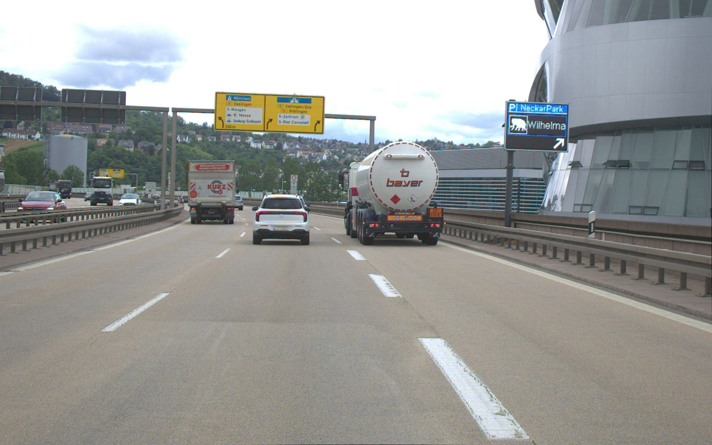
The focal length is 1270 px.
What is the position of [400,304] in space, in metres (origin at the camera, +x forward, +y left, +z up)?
(18.22, -0.67, -1.24)

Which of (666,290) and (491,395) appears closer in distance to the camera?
(491,395)

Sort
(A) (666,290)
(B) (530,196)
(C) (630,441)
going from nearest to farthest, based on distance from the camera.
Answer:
(C) (630,441) → (A) (666,290) → (B) (530,196)

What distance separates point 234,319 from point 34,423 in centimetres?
745

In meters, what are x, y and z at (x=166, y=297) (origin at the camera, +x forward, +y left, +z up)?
(18.95, 2.79, -1.17)

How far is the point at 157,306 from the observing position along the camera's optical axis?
17.5m

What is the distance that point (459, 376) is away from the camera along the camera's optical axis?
36.1 ft

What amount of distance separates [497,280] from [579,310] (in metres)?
6.27

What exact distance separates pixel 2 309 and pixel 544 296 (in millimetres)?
8181

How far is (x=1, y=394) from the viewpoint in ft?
32.0

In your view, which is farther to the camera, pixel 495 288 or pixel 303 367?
pixel 495 288

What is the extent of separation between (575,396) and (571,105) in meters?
32.6

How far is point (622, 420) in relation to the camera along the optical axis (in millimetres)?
8910

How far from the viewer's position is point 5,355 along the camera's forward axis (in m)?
12.1

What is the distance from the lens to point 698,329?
15.1 m

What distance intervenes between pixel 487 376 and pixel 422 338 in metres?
3.01

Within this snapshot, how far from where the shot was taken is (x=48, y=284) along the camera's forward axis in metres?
21.3

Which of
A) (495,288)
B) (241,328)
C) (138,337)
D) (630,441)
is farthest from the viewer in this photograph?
(495,288)

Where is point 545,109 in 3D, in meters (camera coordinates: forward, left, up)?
(41.70, -6.30, 3.52)

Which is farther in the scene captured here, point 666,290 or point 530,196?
point 530,196

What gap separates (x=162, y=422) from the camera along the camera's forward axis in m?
8.66

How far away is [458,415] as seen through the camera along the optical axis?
906cm

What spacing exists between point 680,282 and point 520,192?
782 inches
